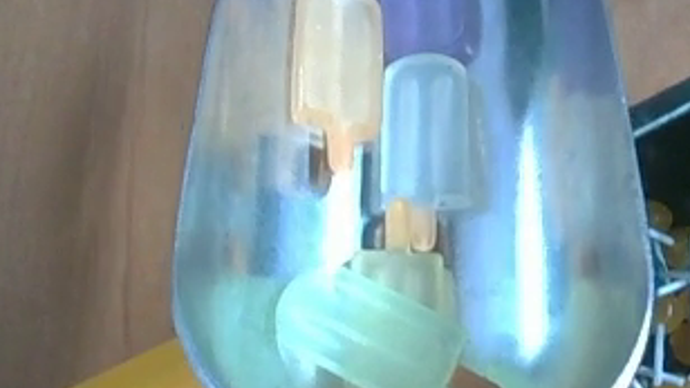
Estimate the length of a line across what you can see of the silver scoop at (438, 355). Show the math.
Real size ≈ 5.3 cm
Edges: (174, 314), (626, 384)
Size in the image = sqrt((626 - 174)^2 + (384 - 314)^2) = 457 px
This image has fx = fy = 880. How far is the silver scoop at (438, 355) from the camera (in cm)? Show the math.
Distance = focal length * real size / size in the image = 880 * 5.3 / 457 = 10.2 cm
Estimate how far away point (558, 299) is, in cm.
10.9
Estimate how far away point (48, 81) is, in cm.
30.4
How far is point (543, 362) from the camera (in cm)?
10.6
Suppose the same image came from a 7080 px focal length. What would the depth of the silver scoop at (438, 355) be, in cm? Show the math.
Distance = focal length * real size / size in the image = 7080 * 5.3 / 457 = 82.1 cm
